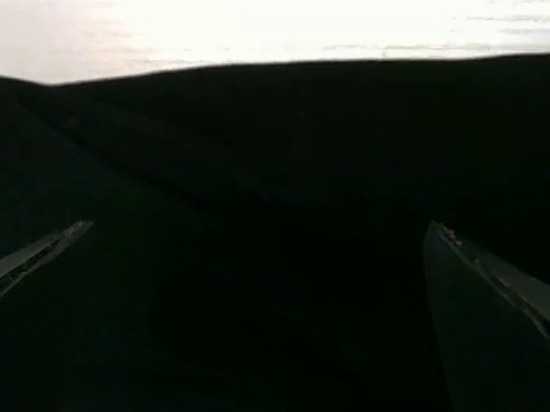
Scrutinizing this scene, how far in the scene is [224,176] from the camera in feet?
0.59

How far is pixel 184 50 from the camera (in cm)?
18.3

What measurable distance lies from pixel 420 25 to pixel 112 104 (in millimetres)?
96

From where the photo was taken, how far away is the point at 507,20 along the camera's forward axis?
0.17 metres

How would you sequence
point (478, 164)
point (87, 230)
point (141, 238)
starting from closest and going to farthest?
point (87, 230), point (478, 164), point (141, 238)

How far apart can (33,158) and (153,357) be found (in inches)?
2.89

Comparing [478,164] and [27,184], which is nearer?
[478,164]

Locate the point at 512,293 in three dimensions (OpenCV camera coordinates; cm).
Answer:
(3.9, 1.4, 9.9)

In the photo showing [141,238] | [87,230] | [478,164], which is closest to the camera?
[87,230]

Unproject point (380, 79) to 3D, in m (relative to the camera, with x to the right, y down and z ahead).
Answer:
(0.031, -0.037, 0.172)

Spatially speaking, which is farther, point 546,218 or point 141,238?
point 141,238

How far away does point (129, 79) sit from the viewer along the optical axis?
0.610 feet

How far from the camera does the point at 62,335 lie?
130 mm

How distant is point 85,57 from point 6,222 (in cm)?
5.8

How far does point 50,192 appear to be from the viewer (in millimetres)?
191

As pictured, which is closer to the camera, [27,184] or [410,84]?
[410,84]

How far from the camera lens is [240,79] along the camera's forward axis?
179mm

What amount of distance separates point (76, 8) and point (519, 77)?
0.441 ft

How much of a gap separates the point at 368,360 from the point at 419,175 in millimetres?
59

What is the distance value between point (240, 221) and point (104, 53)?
0.07 m

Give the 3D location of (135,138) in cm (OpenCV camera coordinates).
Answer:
(-4.2, -2.1, 18.3)

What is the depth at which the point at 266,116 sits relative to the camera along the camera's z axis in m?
0.18

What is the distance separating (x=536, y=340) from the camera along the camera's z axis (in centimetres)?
8.6
